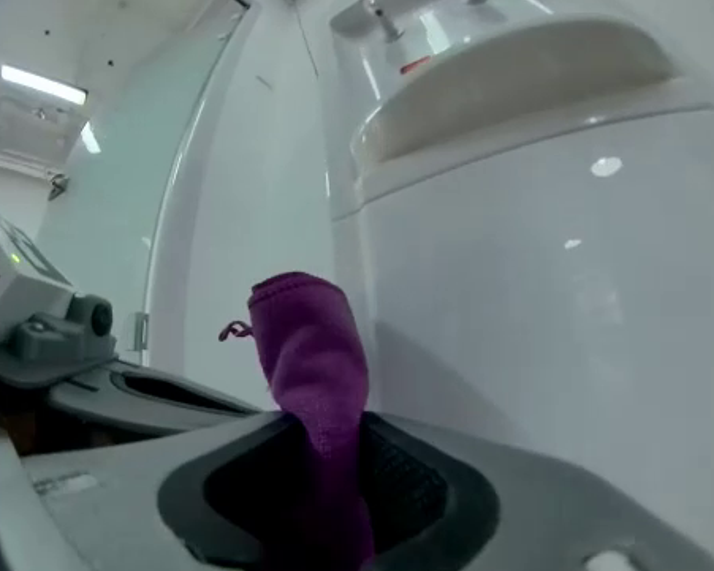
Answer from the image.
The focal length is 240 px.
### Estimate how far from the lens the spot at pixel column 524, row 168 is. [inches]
3.9 inches

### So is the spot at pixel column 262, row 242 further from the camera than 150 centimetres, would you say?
no

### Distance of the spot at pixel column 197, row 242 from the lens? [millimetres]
498 millimetres

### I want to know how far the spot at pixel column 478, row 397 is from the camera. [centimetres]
9.5 centimetres

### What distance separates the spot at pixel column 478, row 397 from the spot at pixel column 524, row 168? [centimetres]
11.1 centimetres

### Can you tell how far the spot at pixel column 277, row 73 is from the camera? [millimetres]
900 millimetres

